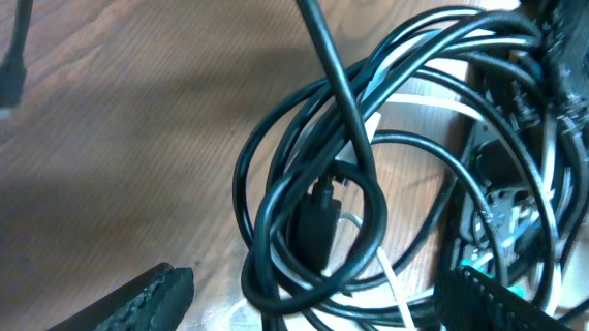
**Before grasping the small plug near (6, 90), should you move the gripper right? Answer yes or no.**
no

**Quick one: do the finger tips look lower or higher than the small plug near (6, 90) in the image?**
The finger tips are lower in the image.

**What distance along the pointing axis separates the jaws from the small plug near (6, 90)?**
0.182 m along the approach axis.

